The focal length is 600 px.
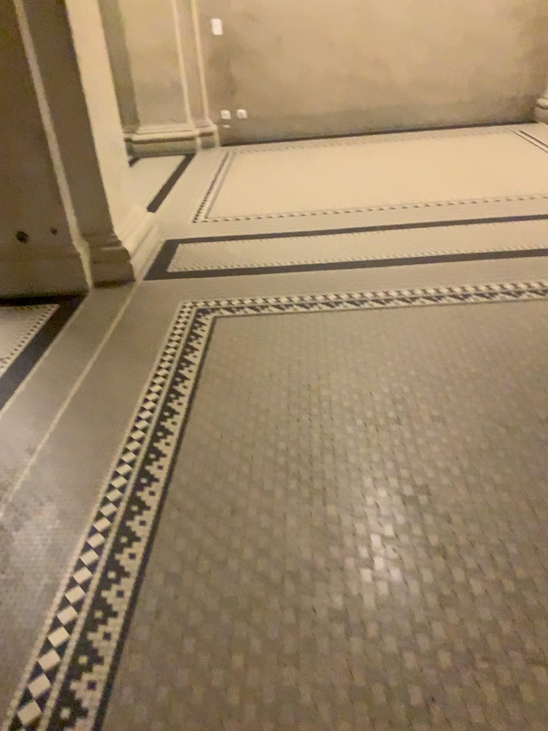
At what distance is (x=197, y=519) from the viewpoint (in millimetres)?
1784

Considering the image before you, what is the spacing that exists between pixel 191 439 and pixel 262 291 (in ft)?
4.16

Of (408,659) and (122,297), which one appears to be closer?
(408,659)

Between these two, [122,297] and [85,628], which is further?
[122,297]

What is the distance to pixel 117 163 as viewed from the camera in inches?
142

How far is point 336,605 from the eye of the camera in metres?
1.49

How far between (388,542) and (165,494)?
2.29 feet

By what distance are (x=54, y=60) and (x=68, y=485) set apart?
221cm

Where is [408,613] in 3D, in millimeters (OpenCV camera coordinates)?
(327, 619, 1460)

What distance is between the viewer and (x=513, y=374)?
2328 mm

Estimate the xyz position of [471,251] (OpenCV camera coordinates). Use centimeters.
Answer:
(114, -61, 346)

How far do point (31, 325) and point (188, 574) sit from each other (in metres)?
1.88

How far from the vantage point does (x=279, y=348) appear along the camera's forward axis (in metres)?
2.64

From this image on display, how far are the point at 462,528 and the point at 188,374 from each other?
1.27m

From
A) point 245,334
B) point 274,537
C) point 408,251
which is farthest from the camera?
point 408,251

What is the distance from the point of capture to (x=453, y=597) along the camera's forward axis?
4.90ft

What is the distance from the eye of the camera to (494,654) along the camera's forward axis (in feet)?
4.44

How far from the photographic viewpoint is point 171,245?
3936 millimetres

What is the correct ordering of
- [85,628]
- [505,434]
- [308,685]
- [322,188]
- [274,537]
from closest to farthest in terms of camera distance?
[308,685] < [85,628] < [274,537] < [505,434] < [322,188]

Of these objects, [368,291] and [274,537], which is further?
[368,291]

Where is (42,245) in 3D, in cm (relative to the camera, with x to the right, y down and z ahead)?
(-127, -62, 333)

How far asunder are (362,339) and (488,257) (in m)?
1.19

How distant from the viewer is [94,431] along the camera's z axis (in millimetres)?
2211
